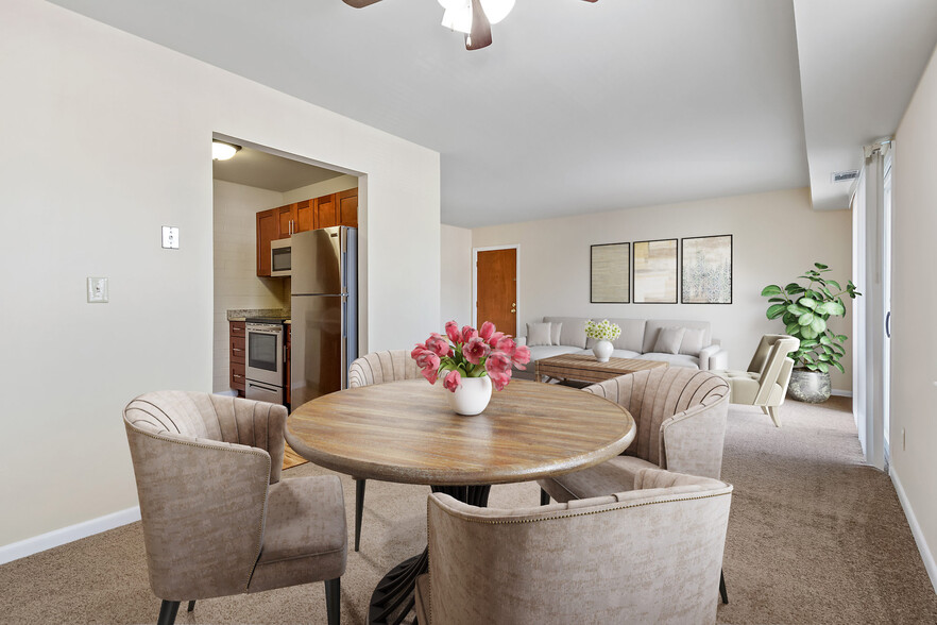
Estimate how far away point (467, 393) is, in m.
1.518
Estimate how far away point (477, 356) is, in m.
1.513
